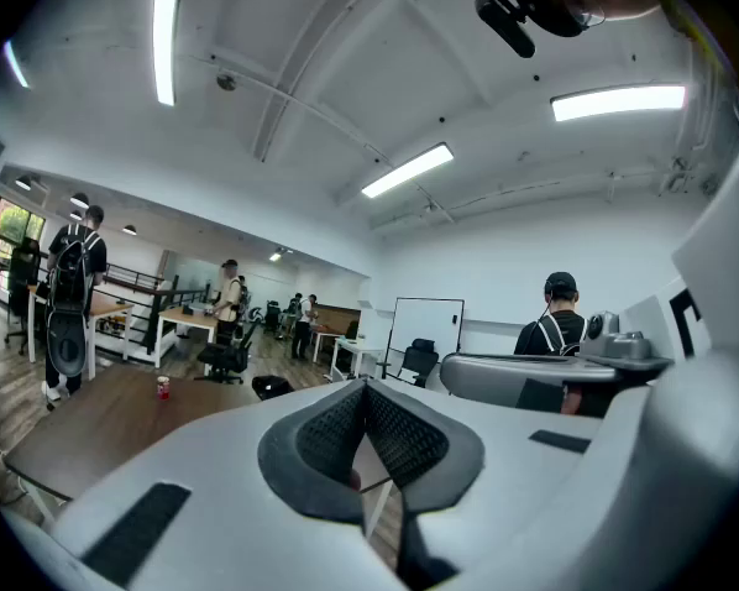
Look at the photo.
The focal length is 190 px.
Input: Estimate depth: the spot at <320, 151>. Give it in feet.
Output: 7.4 feet
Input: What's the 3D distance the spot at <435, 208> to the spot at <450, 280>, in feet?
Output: 3.6 feet
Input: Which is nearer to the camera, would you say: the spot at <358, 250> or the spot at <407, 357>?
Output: The spot at <407, 357>
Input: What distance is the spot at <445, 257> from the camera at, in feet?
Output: 9.5 feet
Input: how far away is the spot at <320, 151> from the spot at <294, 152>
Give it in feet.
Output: 1.5 feet
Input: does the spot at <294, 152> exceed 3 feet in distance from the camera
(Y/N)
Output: Y
